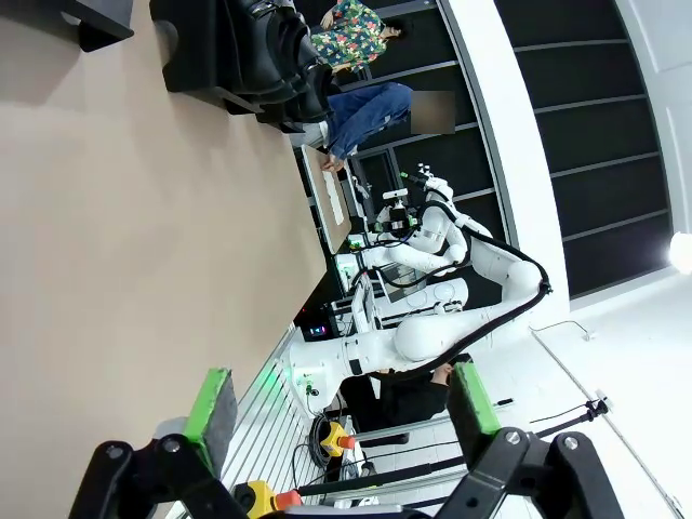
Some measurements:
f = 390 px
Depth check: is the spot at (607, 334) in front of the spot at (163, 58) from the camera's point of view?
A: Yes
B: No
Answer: B
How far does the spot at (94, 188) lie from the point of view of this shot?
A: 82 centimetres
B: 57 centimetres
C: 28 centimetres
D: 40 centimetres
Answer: C
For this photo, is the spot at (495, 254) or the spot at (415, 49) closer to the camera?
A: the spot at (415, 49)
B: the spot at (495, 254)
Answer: B
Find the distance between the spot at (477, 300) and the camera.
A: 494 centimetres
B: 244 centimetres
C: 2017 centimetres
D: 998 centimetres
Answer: A
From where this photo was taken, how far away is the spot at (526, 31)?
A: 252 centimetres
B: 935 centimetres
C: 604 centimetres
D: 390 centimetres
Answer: D
